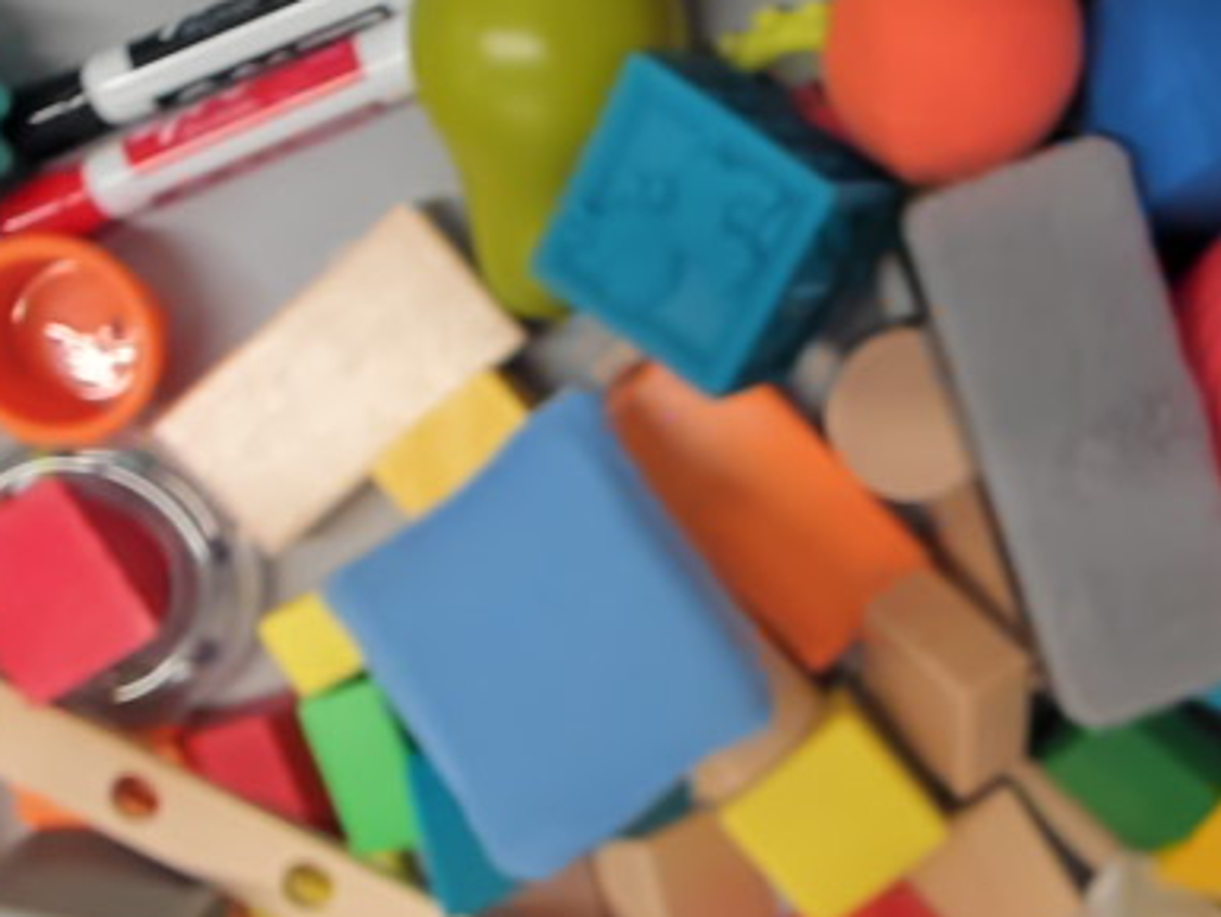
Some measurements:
### The blue cushion block at (559, 652) less wide than 60 millimetres? Answer yes or no.
No.

### Need depth of the blue cushion block at (559, 652) from the camera. Answer in a sentence.
The distance between the lens and the blue cushion block at (559, 652) is 363 millimetres.

